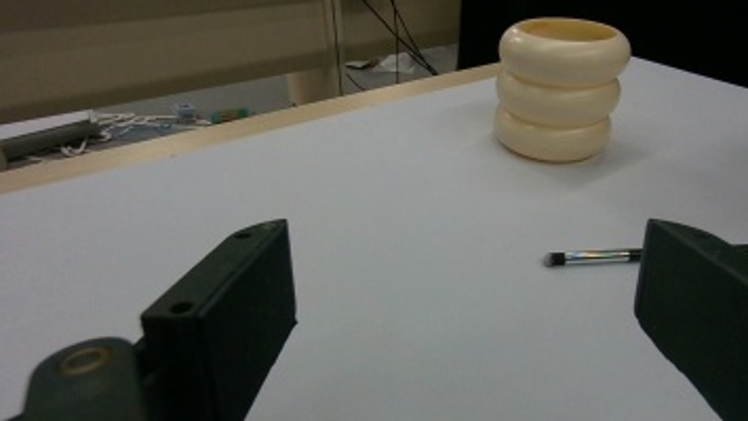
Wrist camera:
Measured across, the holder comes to 98 mm.
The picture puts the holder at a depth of 350 mm.
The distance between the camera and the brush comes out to 287 mm.
